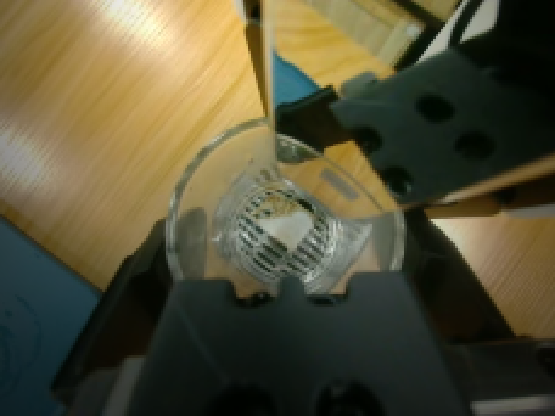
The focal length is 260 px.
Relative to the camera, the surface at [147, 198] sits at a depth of 185 mm.
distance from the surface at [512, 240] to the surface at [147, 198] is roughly 268 mm
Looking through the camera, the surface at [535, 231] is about 189 mm away.
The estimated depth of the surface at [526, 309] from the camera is 186 mm.
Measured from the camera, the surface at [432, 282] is 83 mm away.
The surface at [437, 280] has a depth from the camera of 81 mm.
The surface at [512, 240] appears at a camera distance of 189 mm.
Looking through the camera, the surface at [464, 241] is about 188 mm away.
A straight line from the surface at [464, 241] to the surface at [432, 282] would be 135 mm long.
